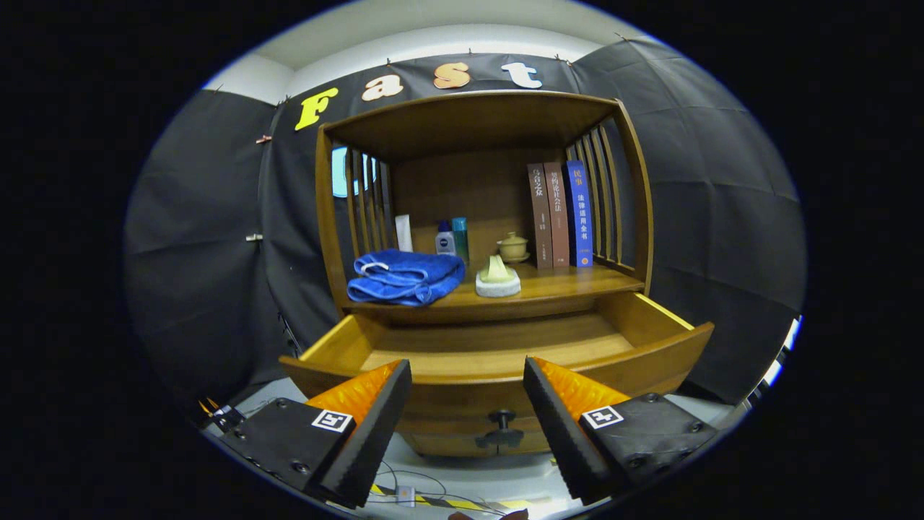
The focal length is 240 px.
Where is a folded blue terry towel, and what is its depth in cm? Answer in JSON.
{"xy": [404, 276], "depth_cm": 38.9}
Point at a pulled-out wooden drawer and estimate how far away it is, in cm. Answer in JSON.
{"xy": [498, 361], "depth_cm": 36.1}
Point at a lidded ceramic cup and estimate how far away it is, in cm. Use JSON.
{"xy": [513, 247], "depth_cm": 57.2}
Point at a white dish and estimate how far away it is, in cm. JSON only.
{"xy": [497, 278], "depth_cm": 36.8}
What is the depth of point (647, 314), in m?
0.281
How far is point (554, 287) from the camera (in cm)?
37.4
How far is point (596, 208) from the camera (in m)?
0.458
